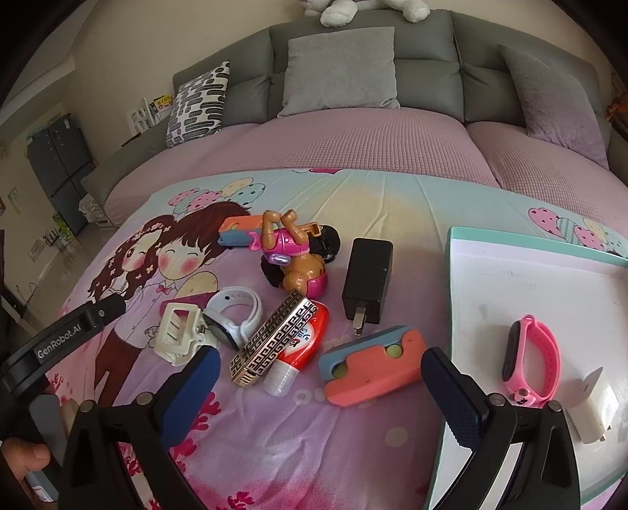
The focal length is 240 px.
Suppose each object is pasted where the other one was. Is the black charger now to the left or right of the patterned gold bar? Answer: left
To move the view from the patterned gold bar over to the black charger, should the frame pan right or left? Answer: right
